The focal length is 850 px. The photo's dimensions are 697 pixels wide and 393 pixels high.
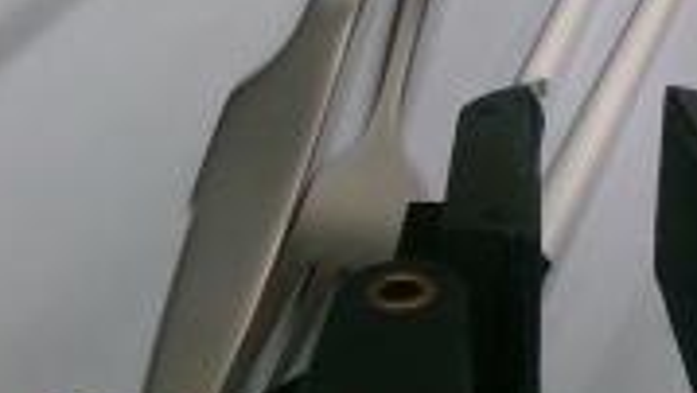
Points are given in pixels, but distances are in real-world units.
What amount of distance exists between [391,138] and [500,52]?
0.101 feet

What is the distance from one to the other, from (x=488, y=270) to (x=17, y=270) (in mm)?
110

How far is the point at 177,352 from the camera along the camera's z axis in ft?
0.480

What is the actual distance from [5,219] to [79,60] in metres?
0.036

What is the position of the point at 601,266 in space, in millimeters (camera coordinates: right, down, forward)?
(46, 13, 151)

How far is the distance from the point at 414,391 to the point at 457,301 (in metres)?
0.011

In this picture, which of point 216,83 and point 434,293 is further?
point 216,83

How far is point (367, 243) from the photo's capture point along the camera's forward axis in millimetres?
153

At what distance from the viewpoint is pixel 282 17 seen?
184mm

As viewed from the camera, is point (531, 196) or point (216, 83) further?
point (216, 83)

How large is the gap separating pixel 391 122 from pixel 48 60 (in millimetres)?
71

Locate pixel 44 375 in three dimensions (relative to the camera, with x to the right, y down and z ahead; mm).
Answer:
(-48, 28, 154)

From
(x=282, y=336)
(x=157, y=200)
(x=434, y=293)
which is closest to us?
(x=434, y=293)

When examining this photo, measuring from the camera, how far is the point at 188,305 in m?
0.151

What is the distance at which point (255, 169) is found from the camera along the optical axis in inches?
6.43

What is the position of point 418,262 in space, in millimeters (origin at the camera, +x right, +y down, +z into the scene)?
(7, 6, 77)

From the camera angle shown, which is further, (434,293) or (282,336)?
(282,336)

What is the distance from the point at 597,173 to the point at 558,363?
3.8 centimetres

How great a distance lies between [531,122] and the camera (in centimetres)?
9.2

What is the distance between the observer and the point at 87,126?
176mm

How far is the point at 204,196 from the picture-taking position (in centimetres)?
16.2

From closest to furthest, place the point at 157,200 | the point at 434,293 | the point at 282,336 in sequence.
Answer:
the point at 434,293, the point at 282,336, the point at 157,200

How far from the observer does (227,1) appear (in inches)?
7.38
